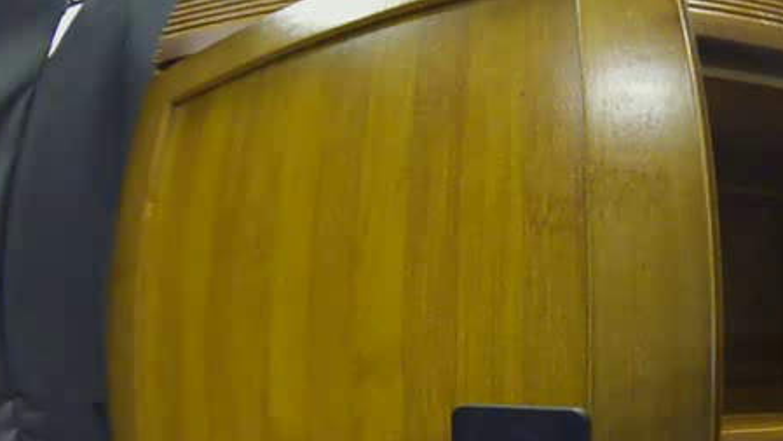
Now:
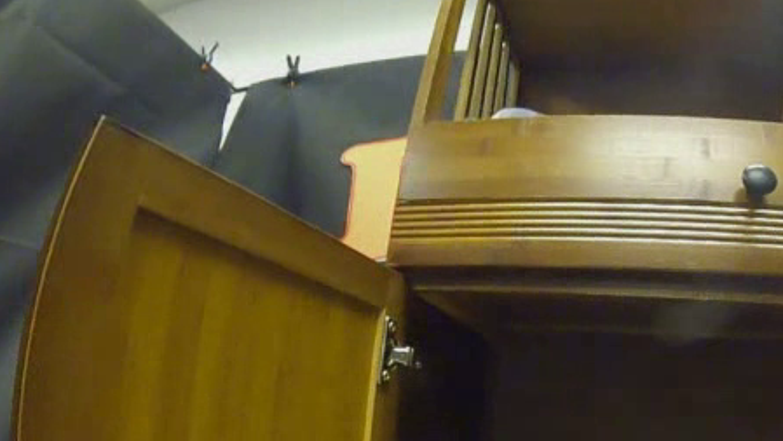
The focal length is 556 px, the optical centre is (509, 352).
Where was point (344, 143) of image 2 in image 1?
hidden
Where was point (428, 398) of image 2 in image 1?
hidden
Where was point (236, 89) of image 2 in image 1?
[74, 1]
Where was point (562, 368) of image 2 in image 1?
hidden
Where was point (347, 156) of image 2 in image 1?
hidden
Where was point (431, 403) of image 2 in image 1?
hidden
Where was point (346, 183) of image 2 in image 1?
hidden
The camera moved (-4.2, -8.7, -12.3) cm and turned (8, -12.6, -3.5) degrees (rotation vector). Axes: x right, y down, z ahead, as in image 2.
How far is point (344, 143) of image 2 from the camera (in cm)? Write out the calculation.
Match in image 1: hidden, so can't triangulate
Depth ≈ 107.0 cm
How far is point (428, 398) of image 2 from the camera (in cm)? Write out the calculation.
Match in image 1: hidden, so can't triangulate
Depth ≈ 48.7 cm
